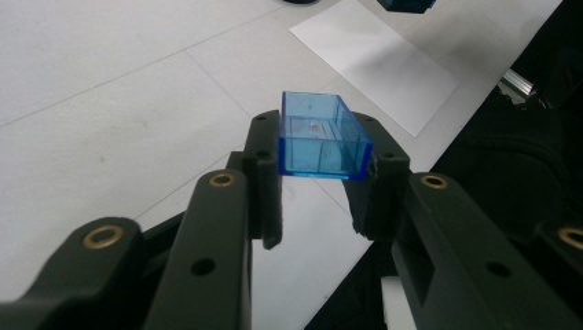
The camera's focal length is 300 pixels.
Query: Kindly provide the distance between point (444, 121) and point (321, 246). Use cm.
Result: approximately 17.3 cm
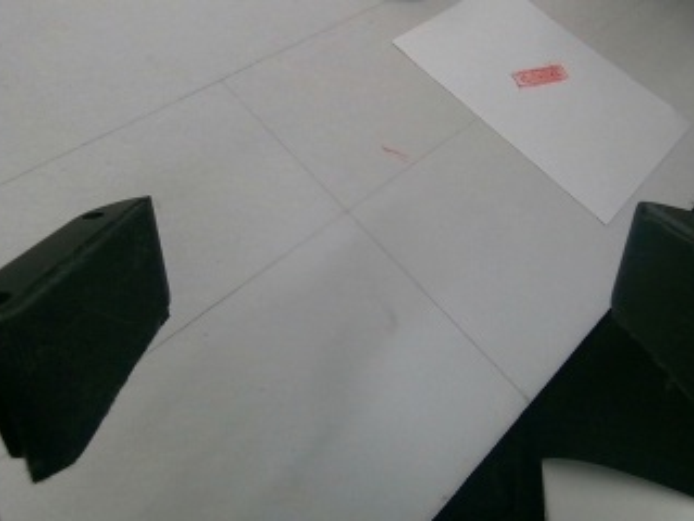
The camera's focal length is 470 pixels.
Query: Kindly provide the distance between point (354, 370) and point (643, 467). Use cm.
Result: approximately 13.4 cm
